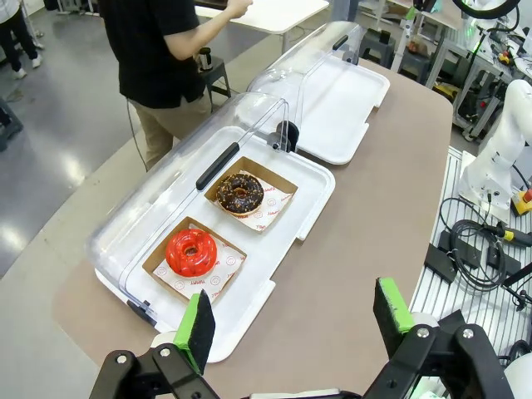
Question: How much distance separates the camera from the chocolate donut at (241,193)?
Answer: 59.5 centimeters

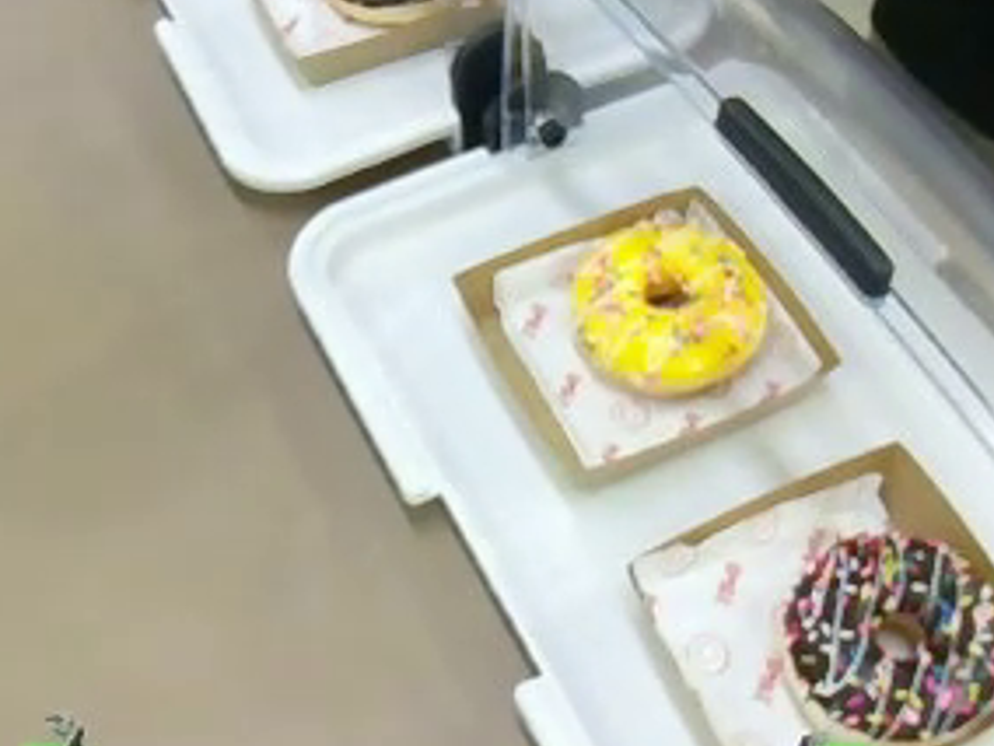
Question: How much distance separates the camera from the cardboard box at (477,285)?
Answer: 62.8 centimeters

